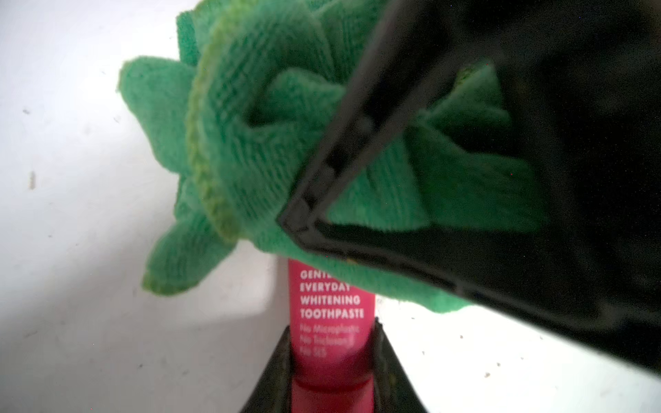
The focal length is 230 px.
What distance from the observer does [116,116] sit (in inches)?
4.12

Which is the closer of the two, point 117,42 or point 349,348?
point 349,348

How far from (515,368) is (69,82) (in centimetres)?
23.1

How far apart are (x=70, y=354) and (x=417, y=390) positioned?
139 millimetres

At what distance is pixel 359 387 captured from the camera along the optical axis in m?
0.079

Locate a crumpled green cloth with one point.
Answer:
(271, 143)

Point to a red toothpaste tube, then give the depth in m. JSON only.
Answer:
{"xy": [331, 303], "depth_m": 0.082}

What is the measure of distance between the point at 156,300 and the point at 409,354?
10.7cm

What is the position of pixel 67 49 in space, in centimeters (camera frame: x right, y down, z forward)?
(-12.3, -6.8, 10.8)

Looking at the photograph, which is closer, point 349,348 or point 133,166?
point 349,348

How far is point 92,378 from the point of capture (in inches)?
3.55

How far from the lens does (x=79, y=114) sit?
10.4 centimetres

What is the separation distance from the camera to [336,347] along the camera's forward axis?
80mm

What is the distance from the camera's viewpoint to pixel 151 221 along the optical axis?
99 millimetres

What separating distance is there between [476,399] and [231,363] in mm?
101

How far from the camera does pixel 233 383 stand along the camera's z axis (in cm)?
9.3

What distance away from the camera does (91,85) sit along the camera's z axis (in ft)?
0.348

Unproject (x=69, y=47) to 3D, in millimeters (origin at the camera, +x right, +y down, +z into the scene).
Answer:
(-122, -68, 108)
